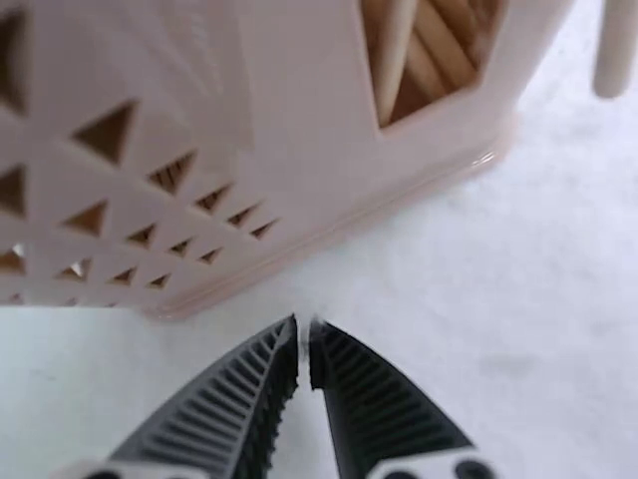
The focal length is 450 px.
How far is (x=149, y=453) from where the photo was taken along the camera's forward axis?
8.0 centimetres

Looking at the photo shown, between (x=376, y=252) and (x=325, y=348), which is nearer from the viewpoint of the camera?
(x=325, y=348)

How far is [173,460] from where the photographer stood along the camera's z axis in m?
0.079

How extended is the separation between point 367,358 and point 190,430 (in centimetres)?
4.2

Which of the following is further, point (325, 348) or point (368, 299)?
point (368, 299)

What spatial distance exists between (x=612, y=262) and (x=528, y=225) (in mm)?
27

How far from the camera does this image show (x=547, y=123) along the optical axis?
15.2 cm

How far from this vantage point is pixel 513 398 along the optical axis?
0.144 m

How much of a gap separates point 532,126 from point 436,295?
66mm

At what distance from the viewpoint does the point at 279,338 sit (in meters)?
0.117

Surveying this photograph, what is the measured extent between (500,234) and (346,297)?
2.19 inches

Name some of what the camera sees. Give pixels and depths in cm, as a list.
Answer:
- table (518, 298): 14.7 cm

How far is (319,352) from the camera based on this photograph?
115 mm

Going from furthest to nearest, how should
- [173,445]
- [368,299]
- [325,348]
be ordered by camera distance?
[368,299], [325,348], [173,445]

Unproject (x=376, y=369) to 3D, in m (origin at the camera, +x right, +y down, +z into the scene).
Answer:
(0.015, 0.030, 0.102)

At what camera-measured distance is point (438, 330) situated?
150 mm

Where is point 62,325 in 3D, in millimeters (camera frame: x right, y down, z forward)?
(-92, 34, 169)

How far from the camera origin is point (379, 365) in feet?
0.338
